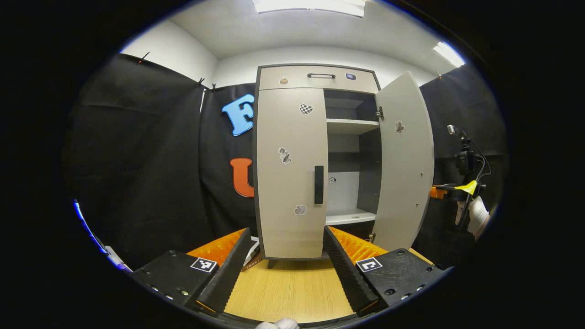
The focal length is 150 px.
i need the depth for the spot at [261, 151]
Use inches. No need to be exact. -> 18
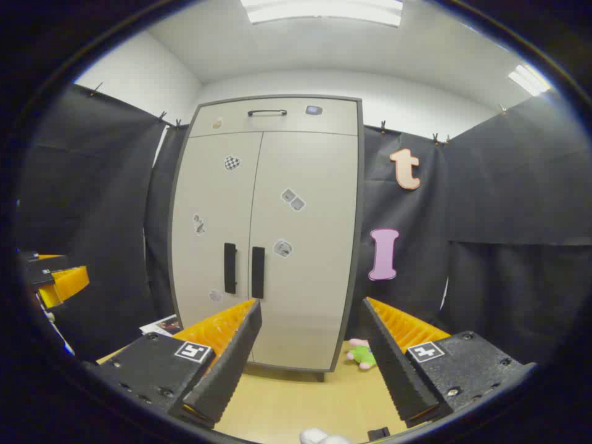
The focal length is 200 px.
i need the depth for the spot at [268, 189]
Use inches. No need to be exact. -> 19
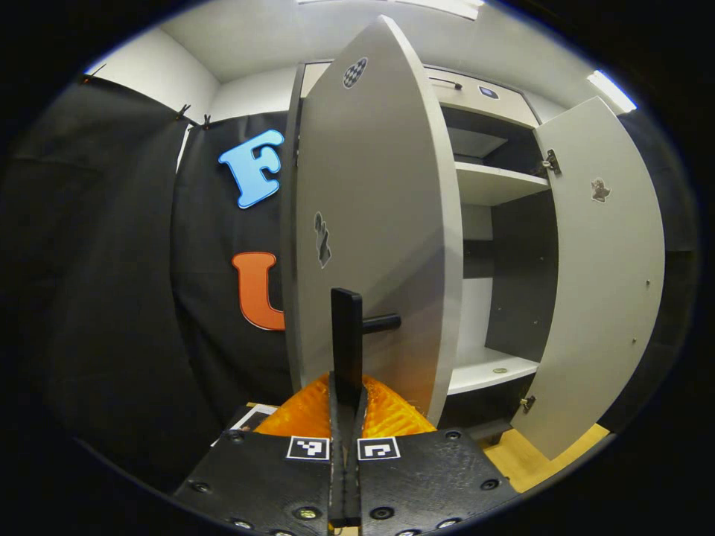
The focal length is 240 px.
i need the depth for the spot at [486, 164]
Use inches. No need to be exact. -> 21
